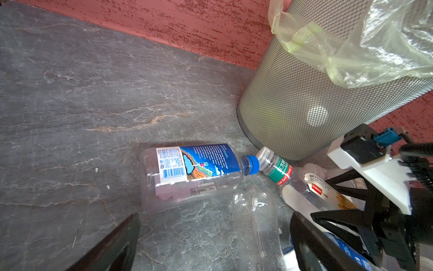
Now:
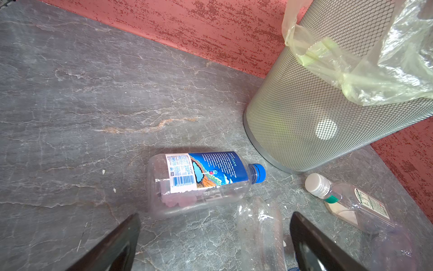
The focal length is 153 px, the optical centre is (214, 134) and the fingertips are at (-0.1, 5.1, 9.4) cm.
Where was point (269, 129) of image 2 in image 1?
[262, 120]
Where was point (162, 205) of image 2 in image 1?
[156, 199]
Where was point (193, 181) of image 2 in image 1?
[183, 173]
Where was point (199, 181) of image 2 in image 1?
[189, 172]
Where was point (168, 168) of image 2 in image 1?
[158, 161]
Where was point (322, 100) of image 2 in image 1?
[311, 86]
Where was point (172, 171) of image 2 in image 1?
[162, 164]
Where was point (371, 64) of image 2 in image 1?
[354, 45]
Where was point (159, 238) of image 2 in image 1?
[154, 231]
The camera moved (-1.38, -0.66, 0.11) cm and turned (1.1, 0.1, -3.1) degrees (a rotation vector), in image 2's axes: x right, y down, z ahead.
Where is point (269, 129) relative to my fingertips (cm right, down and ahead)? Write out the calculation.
Same point in image 1: (262, 120)
Lens distortion: small
With the camera's turn undone = (262, 120) rotated by (-1.1, -0.1, 3.1) degrees = (262, 126)
Disparity in x = 262 - 269 = -7 px, too small to triangulate
Depth by eye ≈ 30.9 cm
Right of the camera ≈ 11.0 cm
Down from the camera ≈ -0.9 cm
Offset = (right, down, depth) - fingertips = (11.0, -0.9, 30.9) - (-0.1, 5.1, 9.4) = (11.1, -6.0, 21.5) cm
If I closed now, would that point be between the fingertips? no
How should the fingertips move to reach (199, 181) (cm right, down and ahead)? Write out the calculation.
Same point in image 1: (189, 172)
Lens distortion: small, but non-square pixels can throw off triangulation
Depth by eye ≈ 17.7 cm
Right of the camera ≈ -1.8 cm
Down from the camera ≈ 5.0 cm
Offset = (right, down, depth) - fingertips = (-1.8, 5.0, 17.7) - (-0.1, 5.1, 9.4) = (-1.7, -0.1, 8.3) cm
If I closed now, would that point be between the fingertips? no
